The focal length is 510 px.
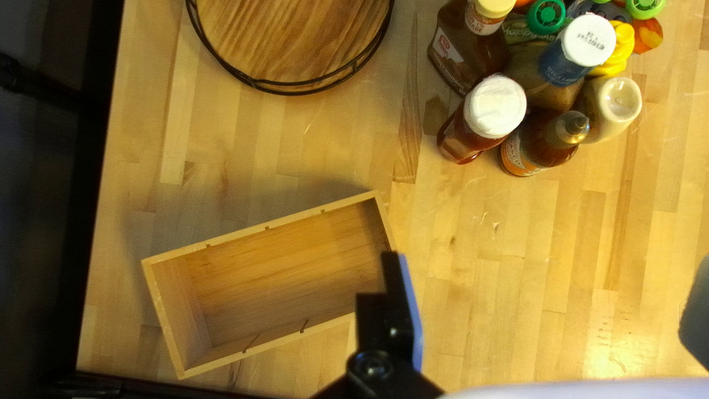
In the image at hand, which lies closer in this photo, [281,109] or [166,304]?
[166,304]

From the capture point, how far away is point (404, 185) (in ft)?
2.04

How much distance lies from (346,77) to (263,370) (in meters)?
0.36

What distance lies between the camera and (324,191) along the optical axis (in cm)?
62.1

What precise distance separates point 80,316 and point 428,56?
1.796ft

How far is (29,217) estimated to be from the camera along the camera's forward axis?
0.72 meters

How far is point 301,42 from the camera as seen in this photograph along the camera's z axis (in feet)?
2.00

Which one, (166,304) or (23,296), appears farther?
(23,296)

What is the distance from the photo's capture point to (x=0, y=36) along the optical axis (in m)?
0.66

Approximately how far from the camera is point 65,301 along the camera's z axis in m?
0.80

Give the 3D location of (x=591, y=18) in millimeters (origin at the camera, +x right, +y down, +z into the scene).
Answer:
(186, -142, 419)

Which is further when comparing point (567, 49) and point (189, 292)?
point (189, 292)

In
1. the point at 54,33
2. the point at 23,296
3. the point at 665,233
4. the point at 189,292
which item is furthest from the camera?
the point at 54,33

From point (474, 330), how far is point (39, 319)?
0.63m

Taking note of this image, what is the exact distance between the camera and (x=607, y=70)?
0.51 metres

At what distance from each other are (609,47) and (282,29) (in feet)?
1.16

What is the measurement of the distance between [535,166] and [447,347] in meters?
0.23

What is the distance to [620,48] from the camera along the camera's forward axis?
1.601 ft

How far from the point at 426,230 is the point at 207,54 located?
0.34 metres

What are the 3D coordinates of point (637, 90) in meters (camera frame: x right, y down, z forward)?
(0.261, -0.100, 0.489)

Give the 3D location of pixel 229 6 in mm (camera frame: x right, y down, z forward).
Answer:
(-147, -227, 612)

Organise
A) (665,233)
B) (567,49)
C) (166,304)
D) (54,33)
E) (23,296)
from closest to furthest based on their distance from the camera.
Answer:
1. (567,49)
2. (166,304)
3. (665,233)
4. (23,296)
5. (54,33)

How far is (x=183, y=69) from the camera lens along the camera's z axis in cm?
63.1
